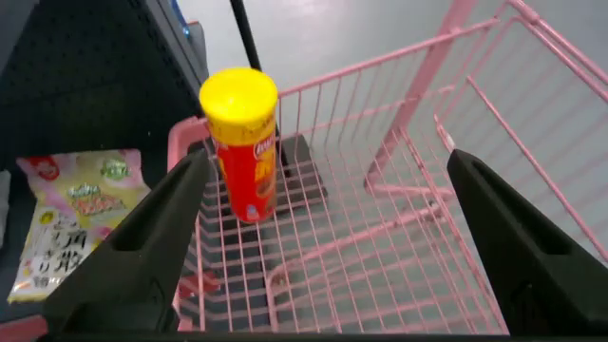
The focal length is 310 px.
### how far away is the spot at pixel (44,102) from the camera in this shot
Roughly 51.8 centimeters.

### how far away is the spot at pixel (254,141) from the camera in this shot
Roughly 29.0 centimeters.

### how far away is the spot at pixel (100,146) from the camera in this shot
Roughly 61.9 centimeters.

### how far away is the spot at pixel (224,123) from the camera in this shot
Roughly 26.3 centimeters.

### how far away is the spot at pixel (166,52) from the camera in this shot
Roughly 48.5 centimeters.

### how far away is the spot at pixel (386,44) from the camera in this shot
Roughly 155.5 centimeters.

